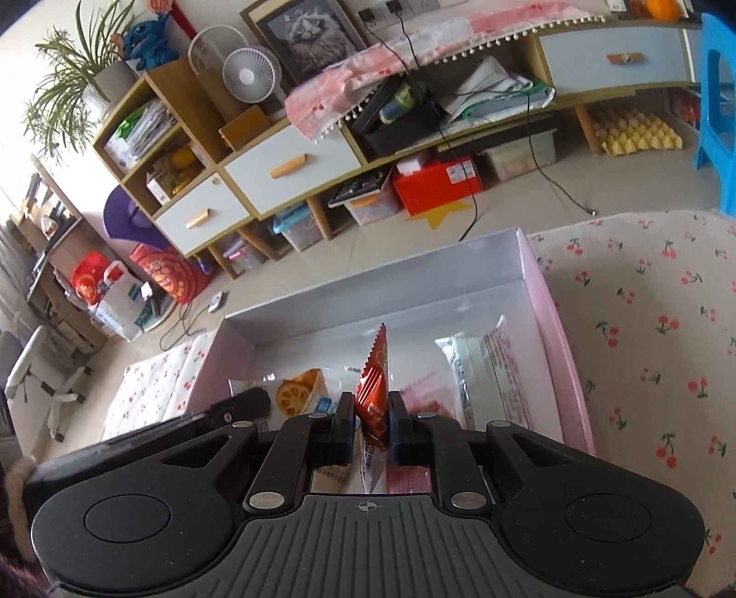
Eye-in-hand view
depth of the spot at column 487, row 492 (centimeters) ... 5.8
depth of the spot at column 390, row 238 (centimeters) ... 94.6
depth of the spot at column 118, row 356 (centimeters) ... 156.9
